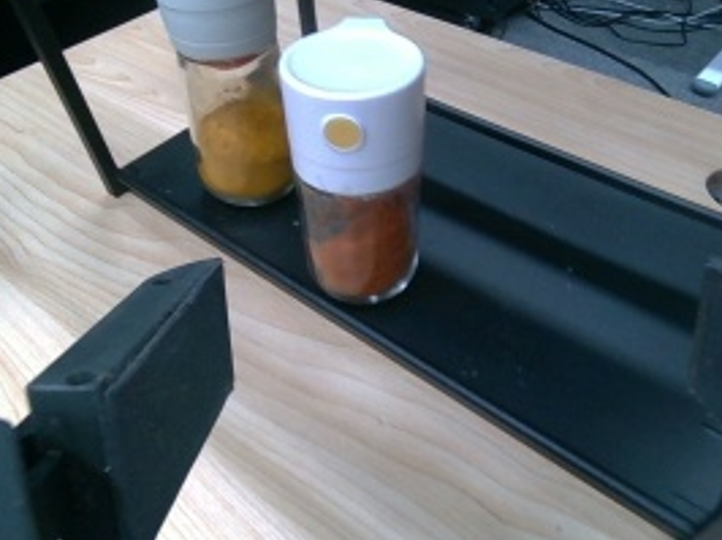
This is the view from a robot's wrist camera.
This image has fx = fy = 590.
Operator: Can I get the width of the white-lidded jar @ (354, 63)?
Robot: 2.2 inches
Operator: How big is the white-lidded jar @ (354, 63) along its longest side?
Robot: 5.3 inches
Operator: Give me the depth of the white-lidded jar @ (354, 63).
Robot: 9.3 inches
